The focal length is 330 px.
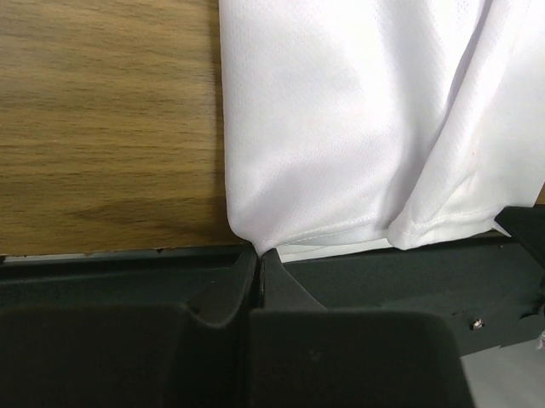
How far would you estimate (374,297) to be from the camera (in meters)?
0.213

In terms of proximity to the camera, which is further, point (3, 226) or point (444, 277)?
point (444, 277)

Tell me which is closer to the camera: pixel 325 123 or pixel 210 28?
pixel 210 28

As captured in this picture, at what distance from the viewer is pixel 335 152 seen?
0.143 metres

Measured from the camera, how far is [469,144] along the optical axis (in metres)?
0.144

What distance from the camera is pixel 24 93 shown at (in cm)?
9.8

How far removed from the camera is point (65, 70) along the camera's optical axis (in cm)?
9.9

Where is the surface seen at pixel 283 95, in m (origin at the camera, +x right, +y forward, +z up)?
(0.003, 0.125, 0.042)

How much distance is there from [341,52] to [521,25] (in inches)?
3.14

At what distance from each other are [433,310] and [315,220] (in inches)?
6.27

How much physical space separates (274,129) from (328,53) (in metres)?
0.034

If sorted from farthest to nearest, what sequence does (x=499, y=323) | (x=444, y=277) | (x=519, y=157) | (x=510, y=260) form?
(x=499, y=323) → (x=510, y=260) → (x=444, y=277) → (x=519, y=157)

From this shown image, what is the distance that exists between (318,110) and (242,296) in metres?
0.082

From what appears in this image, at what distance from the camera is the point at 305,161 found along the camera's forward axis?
5.51 inches

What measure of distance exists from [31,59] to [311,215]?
110 mm

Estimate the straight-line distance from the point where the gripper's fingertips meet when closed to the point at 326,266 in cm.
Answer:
5.0

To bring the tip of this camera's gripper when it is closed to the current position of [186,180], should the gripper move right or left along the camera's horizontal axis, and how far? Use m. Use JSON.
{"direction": "left", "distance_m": 0.028}

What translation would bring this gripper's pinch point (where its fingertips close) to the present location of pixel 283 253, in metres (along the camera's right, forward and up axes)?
(0.010, 0.010, -0.003)

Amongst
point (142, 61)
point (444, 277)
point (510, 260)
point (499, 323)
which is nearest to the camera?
point (142, 61)

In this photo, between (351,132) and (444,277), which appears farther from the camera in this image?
(444,277)

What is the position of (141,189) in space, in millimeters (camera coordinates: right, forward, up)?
(-50, 124, 7)

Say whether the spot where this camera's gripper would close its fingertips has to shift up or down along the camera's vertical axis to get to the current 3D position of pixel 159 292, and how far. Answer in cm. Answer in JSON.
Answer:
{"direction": "down", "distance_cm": 1.9}

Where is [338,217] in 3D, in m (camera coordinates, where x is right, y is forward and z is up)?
(0.029, 0.153, -0.004)

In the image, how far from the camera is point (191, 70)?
0.112m

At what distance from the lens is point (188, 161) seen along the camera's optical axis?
126 millimetres

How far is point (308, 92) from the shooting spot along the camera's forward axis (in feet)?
0.420

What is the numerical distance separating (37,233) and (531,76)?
235 millimetres
